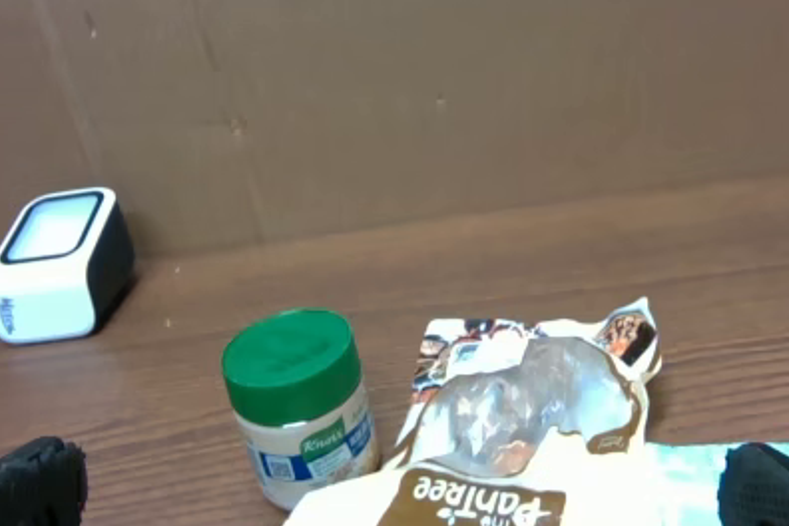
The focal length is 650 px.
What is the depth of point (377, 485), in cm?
27.3
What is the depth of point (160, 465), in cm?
37.7
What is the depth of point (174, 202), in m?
0.64
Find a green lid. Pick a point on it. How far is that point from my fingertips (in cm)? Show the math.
Where the fingertips would meet: at (415, 473), depth ≈ 9.5 cm
Green lid: at (291, 361), depth ≈ 30.3 cm
Forward = object depth - fingertip depth = 30.3 - 9.5 = 20.8 cm
Right of the fingertips ≈ -5.8 cm
Down from the fingertips ≈ 2.4 cm
Straight-line distance = √(forward² + right² + down²) = √(20.8² + (-5.8)² + 2.4²) = 21.7 cm
